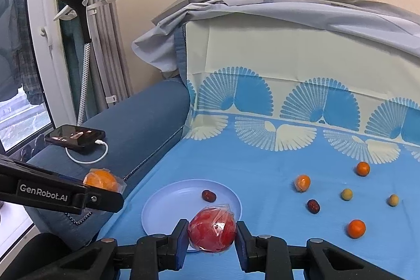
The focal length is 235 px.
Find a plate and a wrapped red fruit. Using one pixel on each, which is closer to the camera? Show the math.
Plate: at (164, 208), depth ≈ 49.3 cm
Wrapped red fruit: at (212, 232), depth ≈ 12.7 cm
Comparison: 12.7 < 49.3
Closer to the camera: wrapped red fruit
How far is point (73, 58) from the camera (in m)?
0.857
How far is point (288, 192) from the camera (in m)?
0.518
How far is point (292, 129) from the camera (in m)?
0.735
